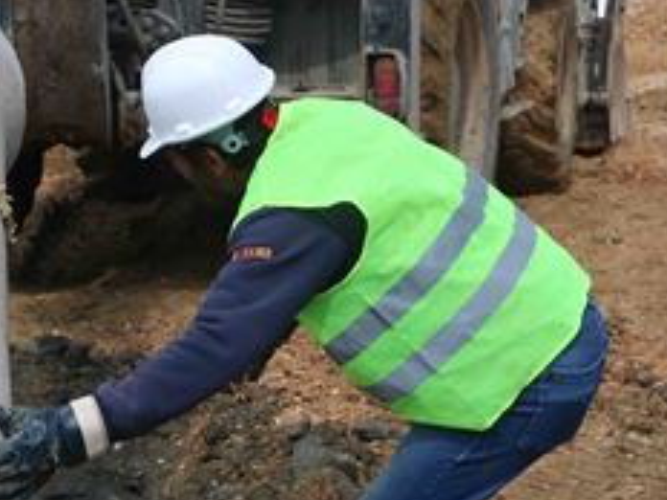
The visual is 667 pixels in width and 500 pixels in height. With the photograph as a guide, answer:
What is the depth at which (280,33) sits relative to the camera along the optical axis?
307 inches

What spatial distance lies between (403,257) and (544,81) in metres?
6.18

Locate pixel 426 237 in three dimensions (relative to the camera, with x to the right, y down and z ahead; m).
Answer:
(0.18, -0.02, 4.11)

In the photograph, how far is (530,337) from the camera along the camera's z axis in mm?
4225

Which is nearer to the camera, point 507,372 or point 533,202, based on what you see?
point 507,372

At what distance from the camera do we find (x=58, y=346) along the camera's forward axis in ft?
23.4

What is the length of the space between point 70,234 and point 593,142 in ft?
11.6

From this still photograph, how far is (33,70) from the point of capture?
6931mm

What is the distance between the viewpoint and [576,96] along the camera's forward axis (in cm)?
1089

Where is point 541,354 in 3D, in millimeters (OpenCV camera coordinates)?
(416, 211, 4234)

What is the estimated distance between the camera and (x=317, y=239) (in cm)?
397

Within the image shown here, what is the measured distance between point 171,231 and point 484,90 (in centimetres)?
147

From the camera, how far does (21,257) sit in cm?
871

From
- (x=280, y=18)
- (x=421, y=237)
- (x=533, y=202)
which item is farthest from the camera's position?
(x=533, y=202)

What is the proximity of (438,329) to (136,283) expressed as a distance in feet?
14.2

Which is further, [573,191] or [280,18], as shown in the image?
[573,191]

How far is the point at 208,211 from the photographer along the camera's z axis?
9233 millimetres

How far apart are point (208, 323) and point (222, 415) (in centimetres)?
269

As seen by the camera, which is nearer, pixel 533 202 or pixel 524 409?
pixel 524 409

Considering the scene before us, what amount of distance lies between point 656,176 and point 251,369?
23.1 ft

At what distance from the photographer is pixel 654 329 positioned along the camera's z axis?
7.86 m

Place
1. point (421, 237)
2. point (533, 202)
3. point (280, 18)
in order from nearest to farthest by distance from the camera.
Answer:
point (421, 237), point (280, 18), point (533, 202)

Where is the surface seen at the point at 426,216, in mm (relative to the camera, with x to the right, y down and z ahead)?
(181, -64, 4110)
